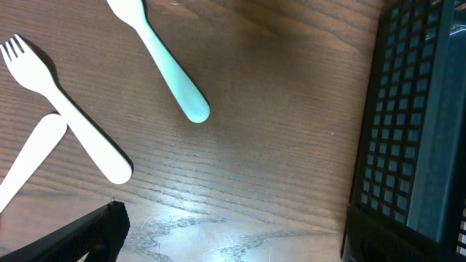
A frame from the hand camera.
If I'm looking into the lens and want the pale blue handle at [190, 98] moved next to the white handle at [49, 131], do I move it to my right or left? Right.
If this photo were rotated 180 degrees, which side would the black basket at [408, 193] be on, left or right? Left.
